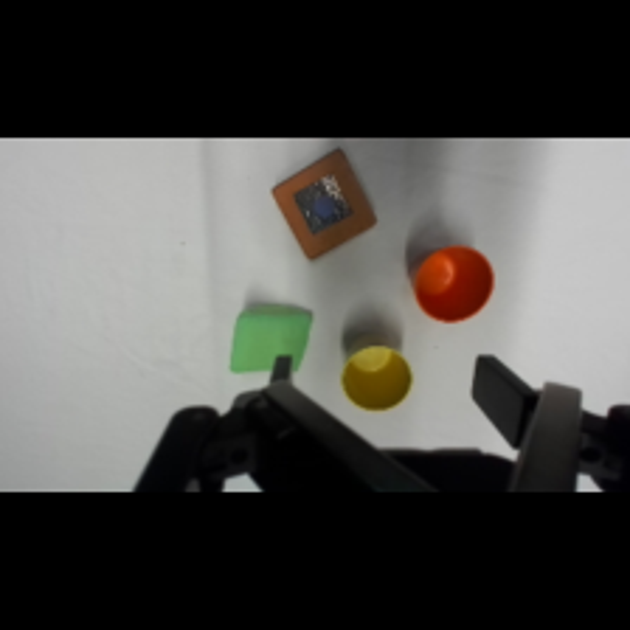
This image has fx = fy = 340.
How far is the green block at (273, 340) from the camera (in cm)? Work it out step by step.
Real span ≈ 9.3 cm
Opposite edges: (234, 340), (307, 340)
Span in pixels = 307 − 234 = 73 px
Distance = focal length × real span / span in pixels = 340 × 9.3 / 73 = 43.3 cm
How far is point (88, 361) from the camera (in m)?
0.49
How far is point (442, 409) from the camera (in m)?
0.48
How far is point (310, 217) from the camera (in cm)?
38.5
